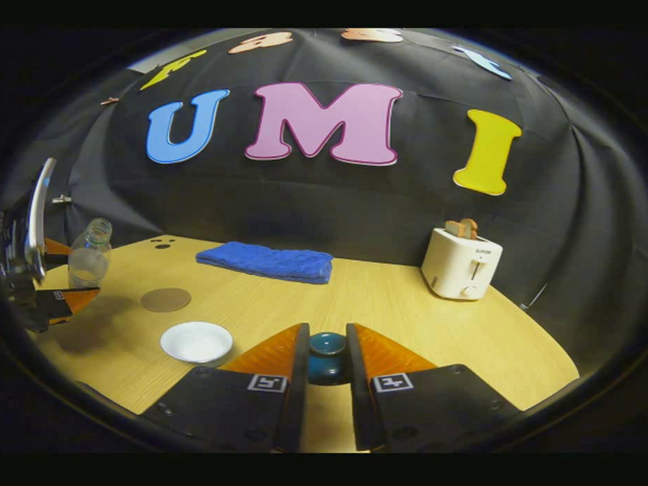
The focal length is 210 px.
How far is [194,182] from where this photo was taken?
53.7cm

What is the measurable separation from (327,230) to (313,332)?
1.148ft

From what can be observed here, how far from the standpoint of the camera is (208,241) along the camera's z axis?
63.0cm

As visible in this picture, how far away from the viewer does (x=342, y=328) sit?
0.288 metres

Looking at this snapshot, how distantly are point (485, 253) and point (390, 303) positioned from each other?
0.236 metres

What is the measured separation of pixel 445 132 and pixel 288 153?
420mm

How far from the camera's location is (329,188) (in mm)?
516

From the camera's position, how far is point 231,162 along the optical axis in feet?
1.637

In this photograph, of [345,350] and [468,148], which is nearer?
[345,350]

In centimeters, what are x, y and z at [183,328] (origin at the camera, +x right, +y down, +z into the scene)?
(-17.6, 11.5, 19.3)

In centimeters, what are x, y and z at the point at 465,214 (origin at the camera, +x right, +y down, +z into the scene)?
(40.5, -10.3, 49.2)

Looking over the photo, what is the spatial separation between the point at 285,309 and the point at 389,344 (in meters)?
0.250

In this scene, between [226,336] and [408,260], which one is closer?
[226,336]

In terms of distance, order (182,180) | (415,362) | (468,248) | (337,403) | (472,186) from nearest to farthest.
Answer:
1. (415,362)
2. (337,403)
3. (468,248)
4. (472,186)
5. (182,180)

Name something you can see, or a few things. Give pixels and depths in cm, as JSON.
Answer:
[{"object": "teacup lid", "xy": [326, 358], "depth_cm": 10.8}, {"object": "toaster", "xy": [460, 265], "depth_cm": 35.6}, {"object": "open teacup", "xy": [196, 342], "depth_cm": 18.7}, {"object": "coaster", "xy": [166, 298], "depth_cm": 28.2}]

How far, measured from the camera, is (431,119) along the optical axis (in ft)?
1.256

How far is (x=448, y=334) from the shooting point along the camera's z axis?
0.871ft

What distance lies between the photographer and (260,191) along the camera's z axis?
21.09 inches
